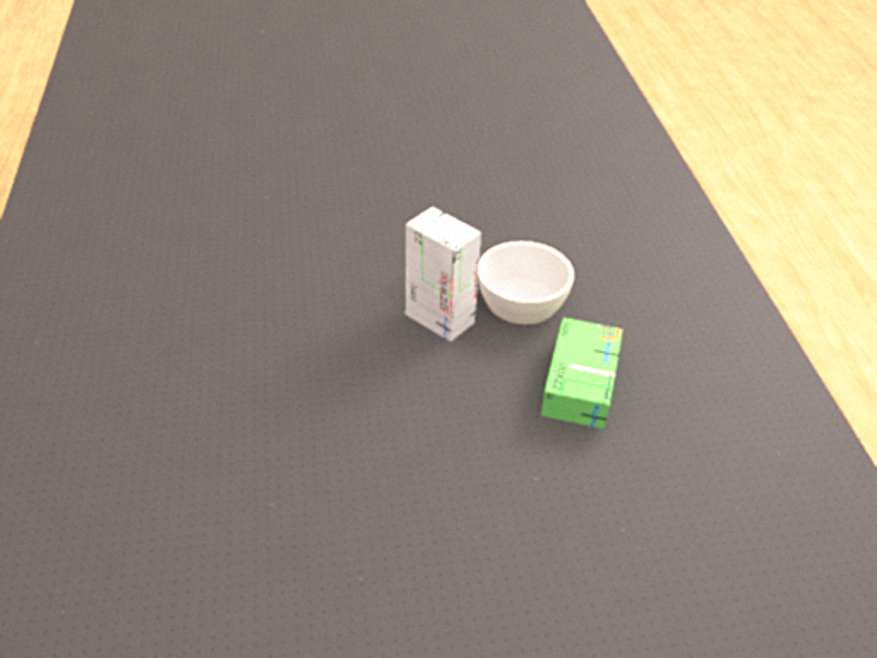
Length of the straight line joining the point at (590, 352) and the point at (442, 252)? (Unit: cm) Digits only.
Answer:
18
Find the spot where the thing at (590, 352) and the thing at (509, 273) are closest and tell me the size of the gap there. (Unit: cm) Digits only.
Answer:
2
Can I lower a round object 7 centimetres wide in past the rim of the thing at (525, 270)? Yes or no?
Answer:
yes
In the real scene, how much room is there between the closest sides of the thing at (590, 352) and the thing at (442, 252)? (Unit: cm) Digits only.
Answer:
9
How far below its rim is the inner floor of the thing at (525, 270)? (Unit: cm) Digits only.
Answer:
4
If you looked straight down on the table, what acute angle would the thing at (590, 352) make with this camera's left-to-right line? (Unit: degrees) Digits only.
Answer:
75
